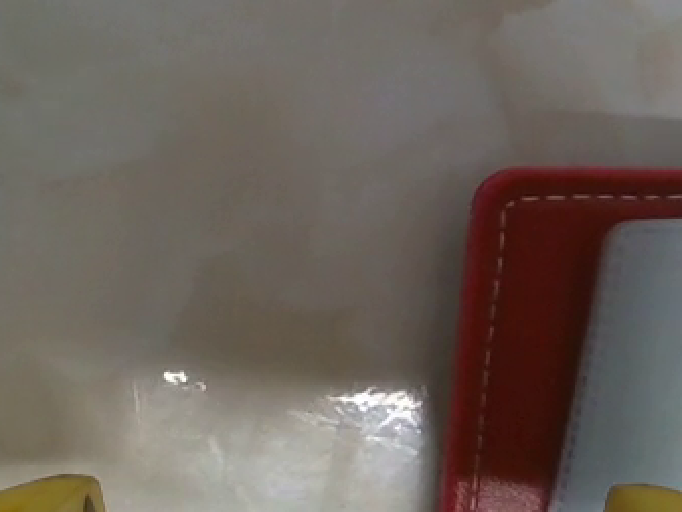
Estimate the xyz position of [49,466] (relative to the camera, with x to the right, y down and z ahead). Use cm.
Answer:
(-3.8, 2.8, 10.5)

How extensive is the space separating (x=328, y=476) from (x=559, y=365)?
3.5 cm

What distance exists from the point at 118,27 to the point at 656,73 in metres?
0.063

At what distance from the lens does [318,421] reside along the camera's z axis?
0.350ft

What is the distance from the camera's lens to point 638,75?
3.71 inches

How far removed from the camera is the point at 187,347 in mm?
101

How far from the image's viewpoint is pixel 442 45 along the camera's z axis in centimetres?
9.1

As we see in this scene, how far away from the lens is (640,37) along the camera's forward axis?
93 mm

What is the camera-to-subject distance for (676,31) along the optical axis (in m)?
0.093

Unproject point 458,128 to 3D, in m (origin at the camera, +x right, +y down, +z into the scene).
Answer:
(0.014, -0.015, 0.095)

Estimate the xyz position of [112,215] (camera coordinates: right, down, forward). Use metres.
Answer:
(-0.027, -0.005, 0.095)

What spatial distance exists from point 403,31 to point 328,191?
0.021 m

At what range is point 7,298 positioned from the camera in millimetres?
97

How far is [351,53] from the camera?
91 mm

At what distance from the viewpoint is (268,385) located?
0.104 metres

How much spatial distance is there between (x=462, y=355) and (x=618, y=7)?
0.046m

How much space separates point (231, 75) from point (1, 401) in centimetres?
5.1
